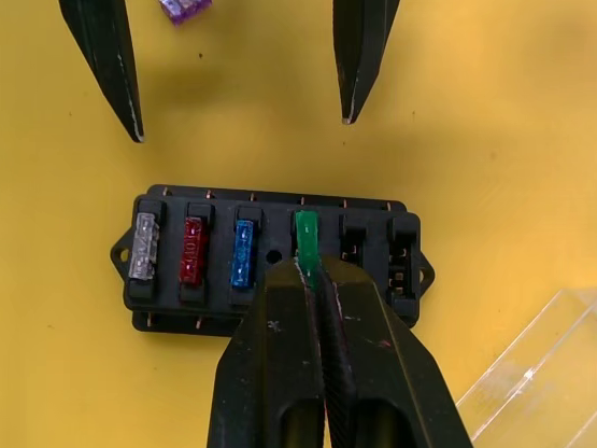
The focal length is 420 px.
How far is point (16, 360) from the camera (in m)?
0.137
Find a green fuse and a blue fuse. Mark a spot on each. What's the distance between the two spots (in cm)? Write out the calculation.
Green fuse: pixel (307, 219), depth ≈ 10.4 cm
Blue fuse: pixel (240, 280), depth ≈ 12.2 cm
Offset across the image ≈ 2.5 cm
Depth offset = 12.2 − 10.4 = 1.8 cm
Distance = √(offset across the image² + depth offset²) = √(2.5² + 1.8²) = 3.1 cm
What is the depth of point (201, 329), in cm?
14.0
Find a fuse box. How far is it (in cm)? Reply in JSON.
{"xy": [197, 250], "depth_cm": 12.4}
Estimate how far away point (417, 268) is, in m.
0.129
